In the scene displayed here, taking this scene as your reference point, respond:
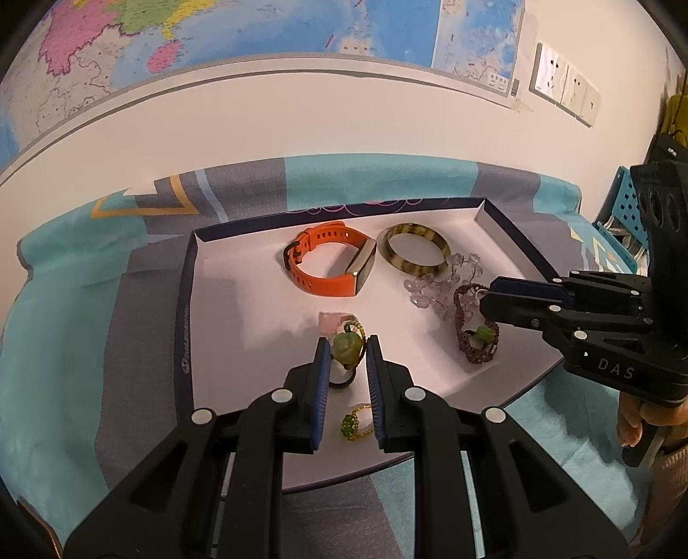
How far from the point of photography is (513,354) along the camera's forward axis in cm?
16.5

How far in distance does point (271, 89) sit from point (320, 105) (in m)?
0.053

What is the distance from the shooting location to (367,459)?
11.6 cm

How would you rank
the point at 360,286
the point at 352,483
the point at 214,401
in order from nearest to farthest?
the point at 352,483 → the point at 214,401 → the point at 360,286

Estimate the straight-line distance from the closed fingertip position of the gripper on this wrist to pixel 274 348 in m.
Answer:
0.052

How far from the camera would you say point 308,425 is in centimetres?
7.0

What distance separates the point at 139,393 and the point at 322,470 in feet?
0.406

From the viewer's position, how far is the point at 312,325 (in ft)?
0.561

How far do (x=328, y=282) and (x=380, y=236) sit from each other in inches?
3.27

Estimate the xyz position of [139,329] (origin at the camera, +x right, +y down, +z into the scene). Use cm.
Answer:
(-15.3, 3.8, 14.9)

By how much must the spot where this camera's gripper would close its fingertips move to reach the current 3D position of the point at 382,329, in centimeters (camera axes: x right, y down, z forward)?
(2.5, 0.0, 4.3)

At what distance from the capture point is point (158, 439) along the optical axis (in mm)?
103

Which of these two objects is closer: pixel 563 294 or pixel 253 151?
pixel 563 294

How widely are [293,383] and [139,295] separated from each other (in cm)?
17.1

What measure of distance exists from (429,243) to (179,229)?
26.4 cm

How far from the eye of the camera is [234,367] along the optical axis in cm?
14.5

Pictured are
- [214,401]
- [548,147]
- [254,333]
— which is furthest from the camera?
[548,147]

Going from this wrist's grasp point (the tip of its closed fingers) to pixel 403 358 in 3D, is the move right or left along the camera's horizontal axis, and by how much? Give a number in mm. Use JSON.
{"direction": "right", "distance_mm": 37}

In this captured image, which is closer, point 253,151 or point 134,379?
point 134,379

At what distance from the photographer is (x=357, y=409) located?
0.133 meters

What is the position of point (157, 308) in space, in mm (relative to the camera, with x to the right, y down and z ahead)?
(-144, 23, 163)

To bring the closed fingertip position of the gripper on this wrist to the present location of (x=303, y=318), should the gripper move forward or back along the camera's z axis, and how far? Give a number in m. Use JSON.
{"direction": "forward", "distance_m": 0.042}

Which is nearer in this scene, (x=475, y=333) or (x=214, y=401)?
(x=214, y=401)

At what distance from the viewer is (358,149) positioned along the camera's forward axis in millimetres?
272

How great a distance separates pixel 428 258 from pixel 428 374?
0.354ft

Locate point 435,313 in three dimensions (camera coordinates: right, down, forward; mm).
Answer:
(65, 26, 185)

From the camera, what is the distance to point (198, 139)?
0.688 ft
